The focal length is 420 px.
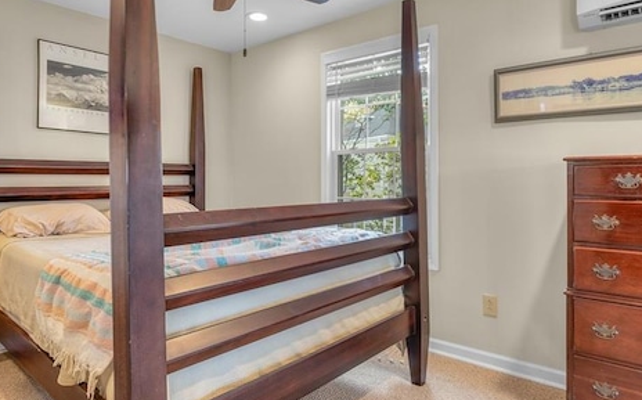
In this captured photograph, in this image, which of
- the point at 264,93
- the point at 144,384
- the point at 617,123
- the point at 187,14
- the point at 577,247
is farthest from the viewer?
the point at 264,93

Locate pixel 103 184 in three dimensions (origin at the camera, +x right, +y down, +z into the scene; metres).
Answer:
(-1.71, -0.12, 3.26)

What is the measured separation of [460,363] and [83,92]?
3.28 metres

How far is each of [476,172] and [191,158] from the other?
2.49m

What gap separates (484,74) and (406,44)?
24.0 inches

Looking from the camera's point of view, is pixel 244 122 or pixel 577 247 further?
pixel 244 122

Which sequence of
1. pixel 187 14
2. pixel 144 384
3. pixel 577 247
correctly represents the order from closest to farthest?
pixel 144 384
pixel 577 247
pixel 187 14

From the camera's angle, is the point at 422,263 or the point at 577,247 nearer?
the point at 577,247

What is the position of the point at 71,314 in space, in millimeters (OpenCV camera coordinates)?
(-908, 416, 1522)

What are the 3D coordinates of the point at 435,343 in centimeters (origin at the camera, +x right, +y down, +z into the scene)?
(76, 96, 286)

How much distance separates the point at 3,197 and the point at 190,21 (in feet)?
6.02

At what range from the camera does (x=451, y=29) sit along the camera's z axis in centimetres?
270

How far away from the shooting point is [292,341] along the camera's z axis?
1.67 metres

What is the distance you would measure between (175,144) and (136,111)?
276 centimetres

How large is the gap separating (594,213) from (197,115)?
3.16 m

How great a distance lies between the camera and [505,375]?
2.52 meters

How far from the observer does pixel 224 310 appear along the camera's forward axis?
143 centimetres

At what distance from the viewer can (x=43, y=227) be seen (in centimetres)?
265

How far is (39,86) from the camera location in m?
2.91

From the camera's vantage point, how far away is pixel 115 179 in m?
1.15

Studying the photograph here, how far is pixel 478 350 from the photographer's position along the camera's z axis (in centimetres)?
268

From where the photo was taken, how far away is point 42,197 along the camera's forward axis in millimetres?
2909

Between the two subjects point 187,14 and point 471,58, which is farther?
point 187,14
